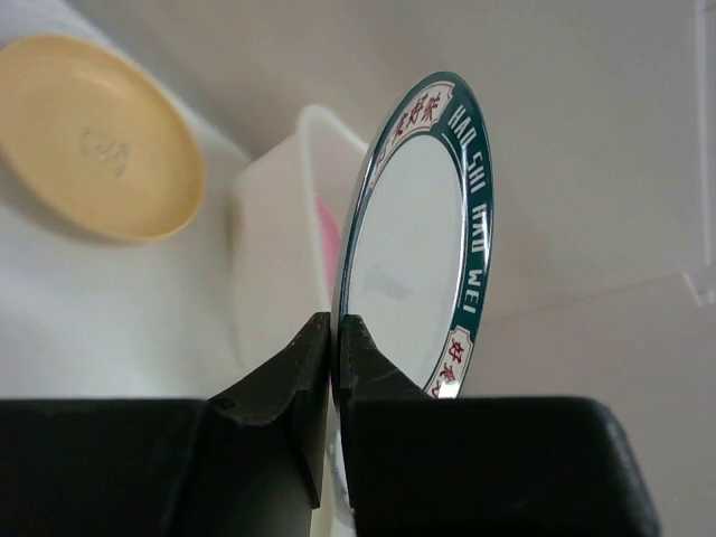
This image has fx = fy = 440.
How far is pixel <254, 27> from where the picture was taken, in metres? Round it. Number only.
0.48
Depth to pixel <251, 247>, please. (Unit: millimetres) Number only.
462
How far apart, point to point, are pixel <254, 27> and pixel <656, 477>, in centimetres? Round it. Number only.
92
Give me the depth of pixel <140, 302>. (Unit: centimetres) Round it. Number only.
40
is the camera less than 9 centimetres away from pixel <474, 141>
no
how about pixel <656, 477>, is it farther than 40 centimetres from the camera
yes
